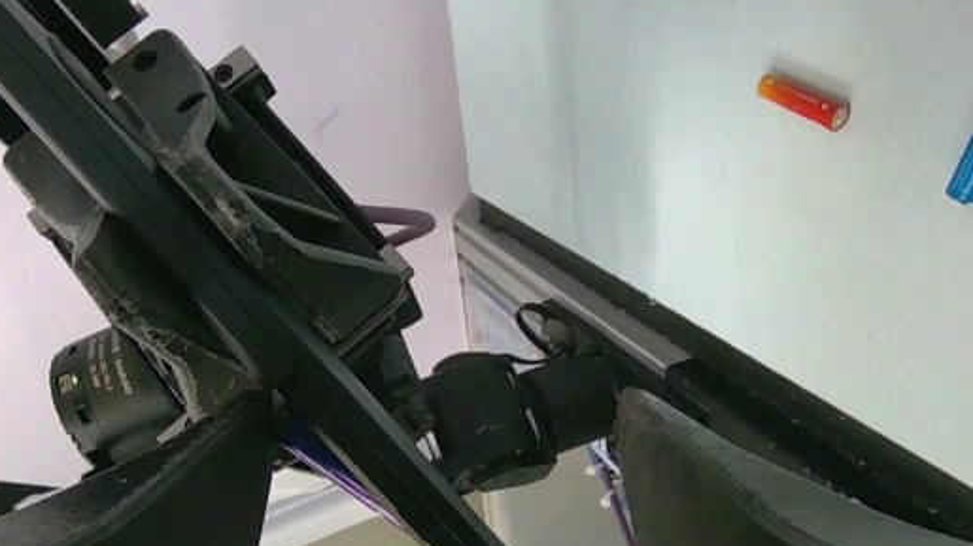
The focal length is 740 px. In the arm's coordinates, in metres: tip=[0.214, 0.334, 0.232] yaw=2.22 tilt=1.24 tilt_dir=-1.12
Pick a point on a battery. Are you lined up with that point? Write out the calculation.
Battery: at (777, 87)
Where the gripper would land if it went straight down: (446, 402)
Error right in the picture ≈ -0.144 m, after correcting for the viewing angle (in raw pixels, the point is right of the landing spot)
Error up in the picture ≈ -0.020 m, after correcting for the viewing angle (in raw pixels, the point is above the landing spot)
Picture right, in the arm's axes = (cos(yaw), sin(yaw)) = (cos(2.22), sin(2.22)) = (-0.605, 0.797)
Picture up, in the arm's axes = (-sin(yaw), cos(yaw)) = (-0.797, -0.605)
Move = error right · picture right + error up · picture up = -0.144 · (-0.605, 0.797) + (-0.020) · (-0.797, -0.605) = (0.103, -0.103) m
Target = tip + move = (0.214, 0.334) + (0.103, -0.103) = (0.317, 0.231) m
Distance to move = √(0.103² + (-0.103)²) = 0.146 m
Lined up (within 0.02 m)? 0.146 ≥ 0.02, so no
